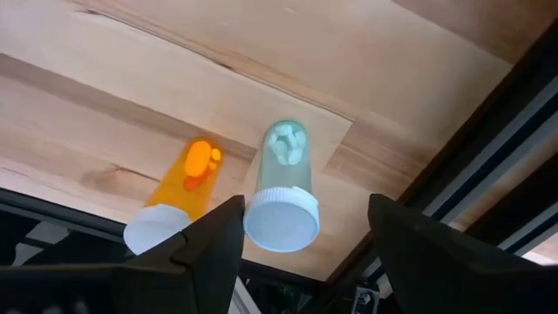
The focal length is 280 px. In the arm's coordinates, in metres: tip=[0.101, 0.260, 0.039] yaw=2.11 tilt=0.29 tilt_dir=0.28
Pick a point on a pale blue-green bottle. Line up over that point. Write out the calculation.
Pale blue-green bottle: at (283, 187)
Spot straight below the gripper: (311, 204)
Error right in the picture ≈ -0.010 m
Error up in the picture ≈ 0.013 m
Picture right, in the arm's axes = (cos(yaw), sin(yaw)) = (cos(2.11), sin(2.11)) = (-0.513, 0.858)
Picture up, in the arm's axes = (-sin(yaw), cos(yaw)) = (-0.858, -0.513)
Move = error right × picture right + error up × picture up = -0.010 × (-0.513, 0.858) + 0.013 × (-0.858, -0.513) = (-0.006, -0.015) m
Goal = tip + move = (0.101, 0.260) + (-0.006, -0.015) = (0.095, 0.245) m
Length of the move = √((-0.006)² + (-0.015)²) = 0.016 m
Lined up to begin with (within 0.02 m)? 0.016 < 0.02, so yes
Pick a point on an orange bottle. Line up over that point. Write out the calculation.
Orange bottle: at (179, 196)
Spot straight below the gripper: (311, 204)
Error right in the picture ≈ -0.054 m
Error up in the picture ≈ -0.003 m
Picture right, in the arm's axes = (cos(yaw), sin(yaw)) = (cos(2.11), sin(2.11)) = (-0.513, 0.858)
Picture up, in the arm's axes = (-sin(yaw), cos(yaw)) = (-0.858, -0.513)
Move = error right × picture right + error up × picture up = -0.054 × (-0.513, 0.858) + (-0.003) × (-0.858, -0.513) = (0.030, -0.045) m
Goal = tip + move = (0.101, 0.260) + (0.030, -0.045) = (0.131, 0.215) m
Length of the move = √(0.030² + (-0.045)²) = 0.054 m
Lined up to begin with (within 0.02 m)? 0.054 ≥ 0.02, so no
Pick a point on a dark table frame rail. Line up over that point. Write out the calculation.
Dark table frame rail: at (488, 148)
Spot straight below the gripper: (311, 204)
Error right in the picture ≈ 0.080 m
Error up in the picture ≈ 0.006 m
Picture right, in the arm's axes = (cos(yaw), sin(yaw)) = (cos(2.11), sin(2.11)) = (-0.513, 0.858)
Picture up, in the arm's axes = (-sin(yaw), cos(yaw)) = (-0.858, -0.513)
Move = error right × picture right + error up × picture up = 0.080 × (-0.513, 0.858) + 0.006 × (-0.858, -0.513) = (-0.046, 0.066) m
Goal = tip + move = (0.101, 0.260) + (-0.046, 0.066) = (0.055, 0.326) m
Length of the move = √((-0.046)² + 0.066²) = 0.080 m
Lined up to begin with (within 0.02 m)? 0.080 ≥ 0.02, so no
